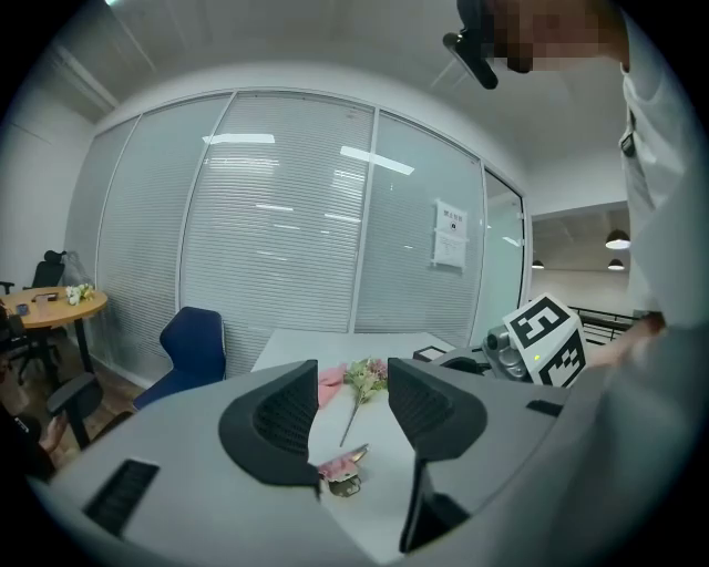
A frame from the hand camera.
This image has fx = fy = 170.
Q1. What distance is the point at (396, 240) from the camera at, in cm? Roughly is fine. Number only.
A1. 104

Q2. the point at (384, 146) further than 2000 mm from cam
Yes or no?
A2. no

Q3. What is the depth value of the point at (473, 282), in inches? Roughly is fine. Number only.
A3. 49

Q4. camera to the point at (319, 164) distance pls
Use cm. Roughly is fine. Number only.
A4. 89

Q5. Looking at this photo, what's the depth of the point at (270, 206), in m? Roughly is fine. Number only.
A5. 0.85

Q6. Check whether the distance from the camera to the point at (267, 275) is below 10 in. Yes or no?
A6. no

